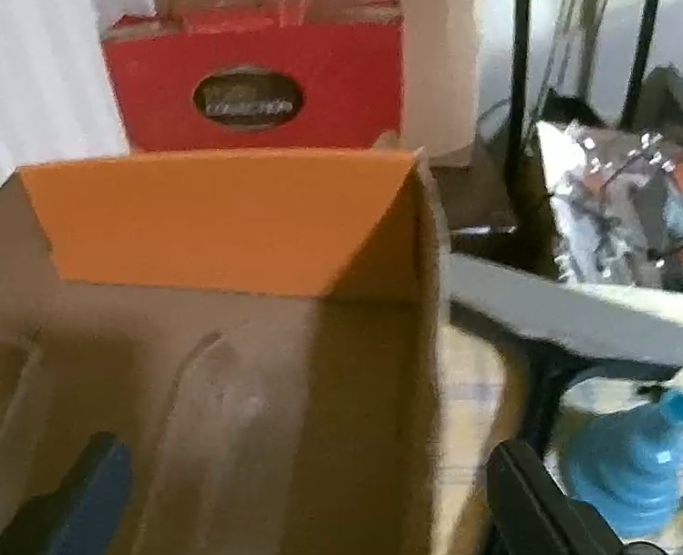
Which sits closer to the camera, the surface at [249, 218] or the surface at [545, 54], in this frame?
Answer:
surface at [249, 218]
In three-dimensional space, how far apart are the surface at [481, 416] and the surface at [545, 54], in inches? Just the number.
Answer:
34.3
i need the depth for the surface at [481, 416]
Report lengths in inches. Just the number.
Answer:
10.5
Which lies at the greater depth: the surface at [208, 435] or the surface at [474, 529]?
Answer:
surface at [208, 435]
What's the depth to the surface at [48, 261], in inches? Just the number.
Answer:
12.5
